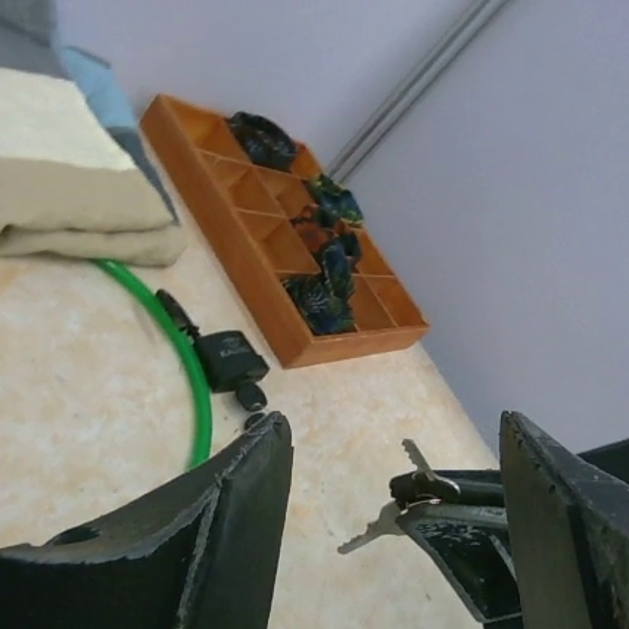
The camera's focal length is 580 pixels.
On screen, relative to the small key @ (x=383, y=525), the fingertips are higher.
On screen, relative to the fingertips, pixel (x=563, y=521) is lower.
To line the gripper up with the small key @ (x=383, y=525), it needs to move 0.4 cm to the left.
